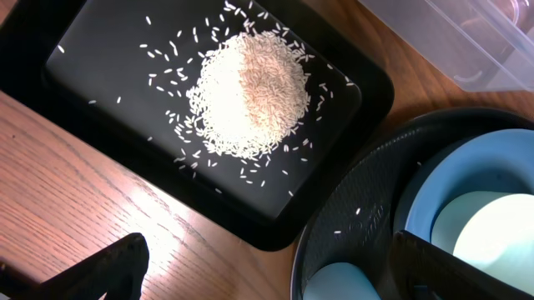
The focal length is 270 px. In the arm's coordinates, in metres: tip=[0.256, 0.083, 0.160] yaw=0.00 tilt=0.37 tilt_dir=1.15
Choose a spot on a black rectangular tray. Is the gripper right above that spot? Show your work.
Black rectangular tray: pixel (36, 25)
Spot straight below the gripper: (241, 164)
Gap right in the picture ≈ -0.161 m
Gap up in the picture ≈ 0.116 m
Picture right, in the arm's axes = (cos(yaw), sin(yaw)) = (cos(0.00), sin(0.00)) = (1.000, 0.000)
Picture up, in the arm's axes = (-sin(yaw), cos(yaw)) = (0.000, 1.000)
Move = gap right · picture right + gap up · picture up = -0.161 · (1.000, 0.000) + 0.116 · (0.000, 1.000) = (-0.161, 0.116) m
Target = tip + move = (0.256, 0.083) + (-0.161, 0.116) = (0.095, 0.199) m
Length of the move = √((-0.161)² + 0.116²) = 0.198 m
Lined up (within 0.02 m)? 0.198 ≥ 0.02, so no
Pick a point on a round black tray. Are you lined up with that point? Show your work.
Round black tray: pixel (365, 195)
Spot straight below the gripper: (241, 164)
Gap right in the picture ≈ 0.128 m
Gap up in the picture ≈ -0.035 m
Picture right, in the arm's axes = (cos(yaw), sin(yaw)) = (cos(0.00), sin(0.00)) = (1.000, 0.000)
Picture up, in the arm's axes = (-sin(yaw), cos(yaw)) = (0.000, 1.000)
Move = gap right · picture right + gap up · picture up = 0.128 · (1.000, 0.000) + (-0.035) · (0.000, 1.000) = (0.128, -0.035) m
Target = tip + move = (0.256, 0.083) + (0.128, -0.035) = (0.384, 0.048) m
Length of the move = √(0.128² + (-0.035)²) = 0.133 m
Lined up (within 0.02 m)? 0.133 ≥ 0.02, so no
